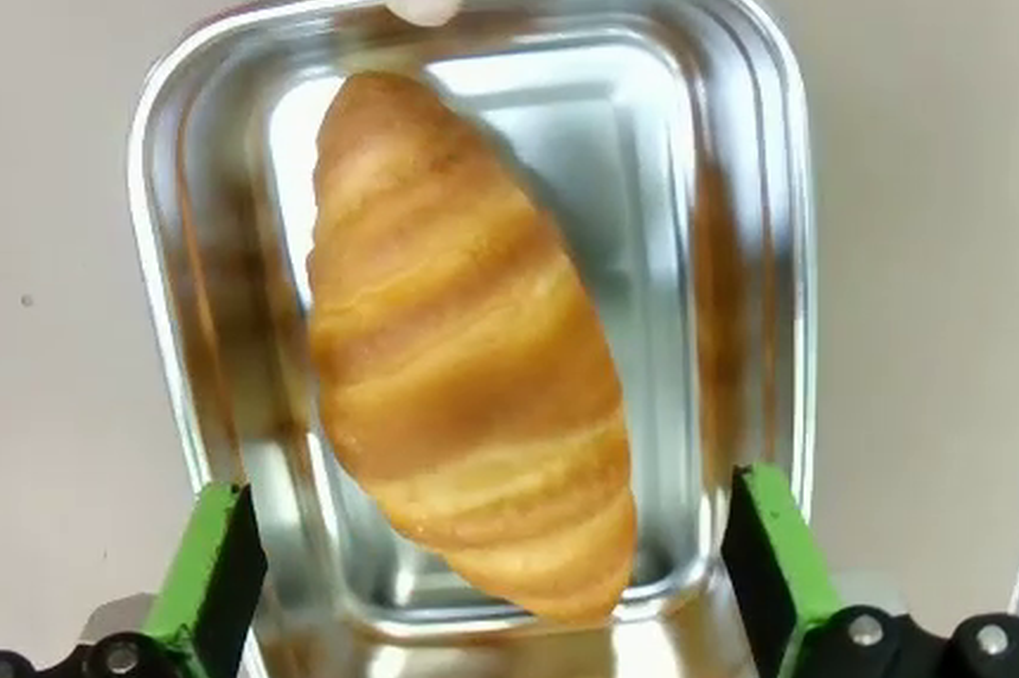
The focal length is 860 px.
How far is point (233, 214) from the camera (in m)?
0.19
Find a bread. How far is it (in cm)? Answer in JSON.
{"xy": [460, 356], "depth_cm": 16.8}
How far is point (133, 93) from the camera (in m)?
0.20
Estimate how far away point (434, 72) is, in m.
0.20
